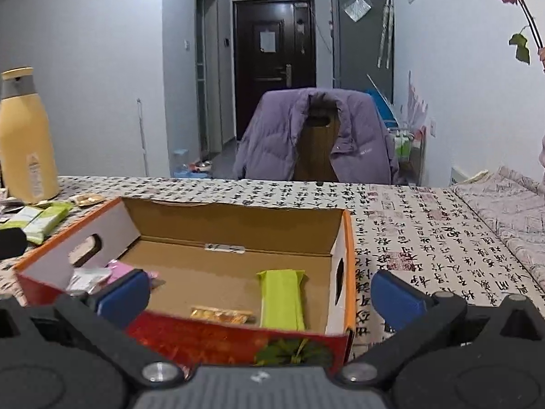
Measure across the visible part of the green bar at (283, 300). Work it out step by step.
Physical size: about 4.3 cm
Edges: (261, 301), (303, 300)
Apparent size = sqrt((303 - 261)^2 + (301 - 300)^2) = 42 px
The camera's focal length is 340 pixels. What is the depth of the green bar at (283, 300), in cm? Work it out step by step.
Depth = focal length * physical size / apparent size = 340 * 4.3 / 42 = 34.8 cm
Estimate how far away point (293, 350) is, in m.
0.23
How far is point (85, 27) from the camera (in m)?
2.65
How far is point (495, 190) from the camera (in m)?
0.64
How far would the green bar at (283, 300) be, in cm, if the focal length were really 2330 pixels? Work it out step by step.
Depth = focal length * physical size / apparent size = 2330 * 4.3 / 42 = 238.5 cm
